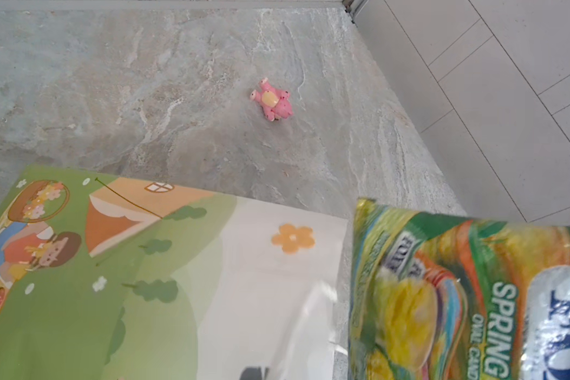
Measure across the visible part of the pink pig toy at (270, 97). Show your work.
Physical size: about 6.4 cm
Edges: (260, 84), (287, 117)
Apparent size = sqrt((287 - 260)^2 + (117 - 84)^2) = 43 px
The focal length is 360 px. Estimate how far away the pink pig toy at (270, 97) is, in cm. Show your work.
Depth = focal length * physical size / apparent size = 360 * 6.4 / 43 = 53.6 cm
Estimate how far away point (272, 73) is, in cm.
59.7
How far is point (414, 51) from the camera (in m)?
0.747
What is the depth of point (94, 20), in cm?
49.6
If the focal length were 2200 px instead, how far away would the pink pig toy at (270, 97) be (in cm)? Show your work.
Depth = focal length * physical size / apparent size = 2200 * 6.4 / 43 = 327.4 cm
